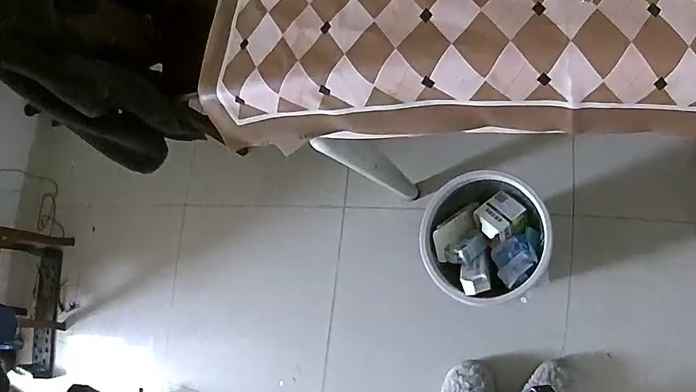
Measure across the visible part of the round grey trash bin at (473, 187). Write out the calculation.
Real size ~ 24.9 cm
Edge pixels: (478, 170), (493, 305)
Size in pixels = sqrt((493 - 478)**2 + (305 - 170)**2) = 136 px
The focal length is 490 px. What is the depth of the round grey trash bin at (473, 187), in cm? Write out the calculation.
Distance from the camera = focal length * real size / size in pixels = 490 * 24.9 / 136 = 89.7 cm
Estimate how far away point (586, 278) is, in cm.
96.8
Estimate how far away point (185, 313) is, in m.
1.520
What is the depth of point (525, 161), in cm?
107.2
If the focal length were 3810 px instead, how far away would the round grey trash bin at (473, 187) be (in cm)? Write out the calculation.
Distance from the camera = focal length * real size / size in pixels = 3810 * 24.9 / 136 = 697.6 cm
